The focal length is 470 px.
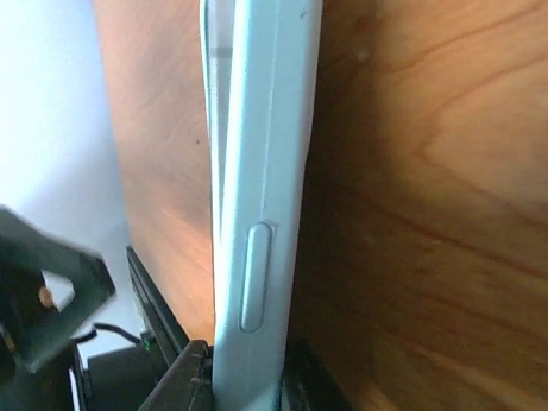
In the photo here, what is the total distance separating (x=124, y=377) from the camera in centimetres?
36.3

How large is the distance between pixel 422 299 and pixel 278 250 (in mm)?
27

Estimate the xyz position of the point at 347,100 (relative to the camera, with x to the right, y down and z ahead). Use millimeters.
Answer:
(14, -20, 90)

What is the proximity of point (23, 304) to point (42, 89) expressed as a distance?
20.25 inches

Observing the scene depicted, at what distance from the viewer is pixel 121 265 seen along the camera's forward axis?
0.67m

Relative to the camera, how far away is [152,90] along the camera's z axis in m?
0.27

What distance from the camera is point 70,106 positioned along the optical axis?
24.32 inches

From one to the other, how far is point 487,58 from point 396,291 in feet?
0.14

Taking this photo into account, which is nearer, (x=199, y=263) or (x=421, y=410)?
(x=421, y=410)

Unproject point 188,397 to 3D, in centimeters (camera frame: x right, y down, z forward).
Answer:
(-1.3, 2.9, 6.9)

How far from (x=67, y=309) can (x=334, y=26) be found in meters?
0.13

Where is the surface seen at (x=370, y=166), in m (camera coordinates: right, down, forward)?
(0.018, -0.007, 0.088)

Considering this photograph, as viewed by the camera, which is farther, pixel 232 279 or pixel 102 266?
pixel 102 266

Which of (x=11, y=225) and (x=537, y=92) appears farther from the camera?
(x=11, y=225)

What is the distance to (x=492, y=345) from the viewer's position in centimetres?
6.8

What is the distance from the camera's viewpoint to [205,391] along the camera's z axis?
0.07 m

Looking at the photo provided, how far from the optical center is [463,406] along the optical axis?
0.251ft

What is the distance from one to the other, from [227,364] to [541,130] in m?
0.06

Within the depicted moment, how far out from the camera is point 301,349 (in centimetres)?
8.7

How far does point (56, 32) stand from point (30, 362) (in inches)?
21.63

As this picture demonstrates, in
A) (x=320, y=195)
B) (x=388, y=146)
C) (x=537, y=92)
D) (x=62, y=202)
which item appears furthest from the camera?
(x=62, y=202)

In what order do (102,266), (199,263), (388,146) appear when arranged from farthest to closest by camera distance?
(199,263), (102,266), (388,146)

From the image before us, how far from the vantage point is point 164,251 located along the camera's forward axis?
1.139ft
